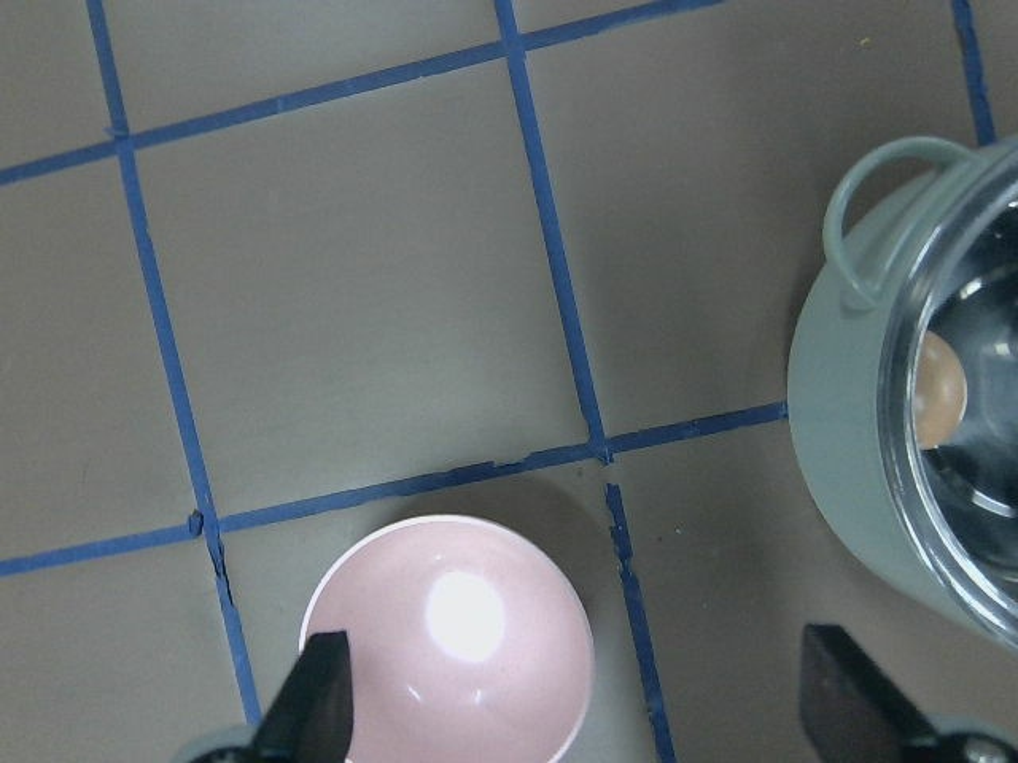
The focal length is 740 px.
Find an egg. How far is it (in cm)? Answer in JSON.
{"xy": [939, 401], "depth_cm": 37.8}
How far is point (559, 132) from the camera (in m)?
0.44
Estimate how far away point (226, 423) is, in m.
0.45
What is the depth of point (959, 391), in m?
0.38
